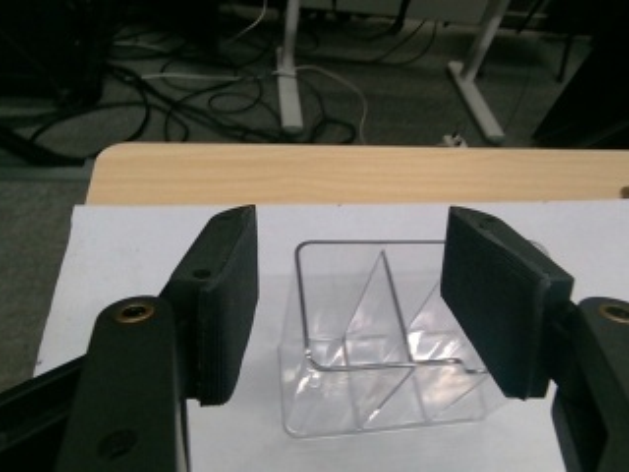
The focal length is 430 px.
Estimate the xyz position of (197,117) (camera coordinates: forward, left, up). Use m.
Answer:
(1.439, 0.392, 0.399)

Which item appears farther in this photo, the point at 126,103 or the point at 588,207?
the point at 126,103

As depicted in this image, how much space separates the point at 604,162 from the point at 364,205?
12.83 inches

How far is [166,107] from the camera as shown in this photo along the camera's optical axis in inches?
56.92

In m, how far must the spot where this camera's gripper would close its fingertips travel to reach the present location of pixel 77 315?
0.23

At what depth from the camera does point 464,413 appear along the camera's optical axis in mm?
256

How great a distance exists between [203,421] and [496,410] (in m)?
0.17

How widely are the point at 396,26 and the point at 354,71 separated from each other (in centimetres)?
61.7

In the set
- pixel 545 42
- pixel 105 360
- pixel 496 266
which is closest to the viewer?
pixel 105 360

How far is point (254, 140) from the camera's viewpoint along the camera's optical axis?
1399mm

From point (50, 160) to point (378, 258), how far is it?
1270 mm

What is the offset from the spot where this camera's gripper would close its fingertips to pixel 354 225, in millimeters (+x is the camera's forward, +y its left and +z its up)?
(233, -21, 16)

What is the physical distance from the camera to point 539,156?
47.4 cm

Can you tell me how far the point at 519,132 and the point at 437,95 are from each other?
349 mm

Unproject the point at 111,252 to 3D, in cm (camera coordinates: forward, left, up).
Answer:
(30.0, 14.2, -1.2)

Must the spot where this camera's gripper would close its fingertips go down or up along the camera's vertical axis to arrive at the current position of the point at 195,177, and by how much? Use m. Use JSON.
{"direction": "up", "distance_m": 0.059}

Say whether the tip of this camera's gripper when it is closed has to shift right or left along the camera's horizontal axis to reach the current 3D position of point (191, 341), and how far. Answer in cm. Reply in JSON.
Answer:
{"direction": "left", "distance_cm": 3.4}

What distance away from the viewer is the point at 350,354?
0.898ft

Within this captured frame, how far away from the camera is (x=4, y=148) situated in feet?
3.75

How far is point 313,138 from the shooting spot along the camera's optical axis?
1426 millimetres

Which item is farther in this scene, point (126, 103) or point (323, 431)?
point (126, 103)

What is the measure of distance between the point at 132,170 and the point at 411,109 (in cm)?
140.6

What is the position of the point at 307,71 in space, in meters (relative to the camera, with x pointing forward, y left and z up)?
(1.675, 0.026, 0.644)

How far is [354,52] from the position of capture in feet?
5.97

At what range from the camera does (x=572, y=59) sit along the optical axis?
2032mm

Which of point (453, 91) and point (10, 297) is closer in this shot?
point (10, 297)

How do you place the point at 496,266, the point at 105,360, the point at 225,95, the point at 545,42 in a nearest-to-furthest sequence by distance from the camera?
the point at 105,360 < the point at 496,266 < the point at 225,95 < the point at 545,42
